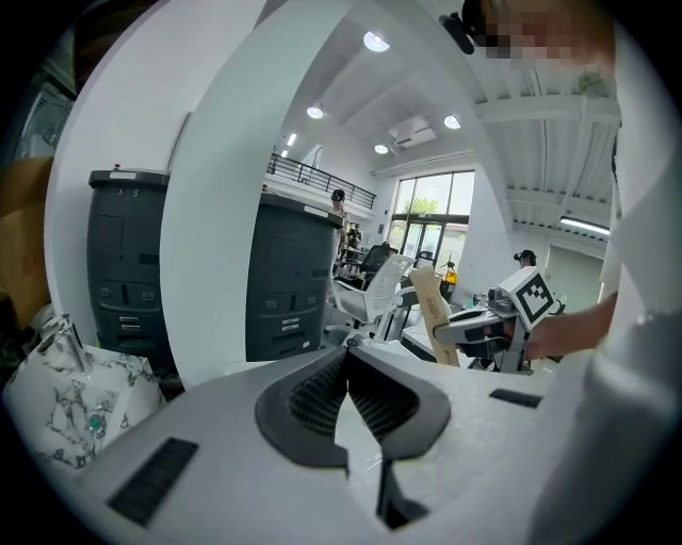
Operator: From this vantage point, how far off is the point at (321, 273)?
[A] 2.9 ft
[B] 4.2 ft
[C] 6.2 ft
Robot: A
Operator: Which has the larger depth value, the tube seen at (432, 314) or the point at (274, 308)?
[A] the tube seen at (432, 314)
[B] the point at (274, 308)
Robot: B
Operator: Distance of the tube seen at (432, 314) relative to the point at (343, 292)?
[A] 1.7 ft
[B] 0.4 ft
[C] 3.6 ft
[D] 0.8 ft
Robot: C
